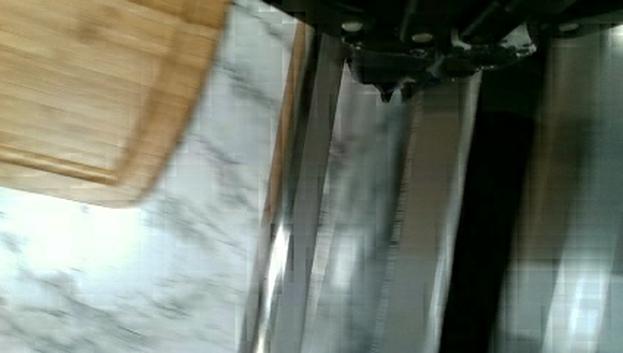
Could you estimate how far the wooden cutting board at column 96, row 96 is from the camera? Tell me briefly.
About 29.0 centimeters from the camera.
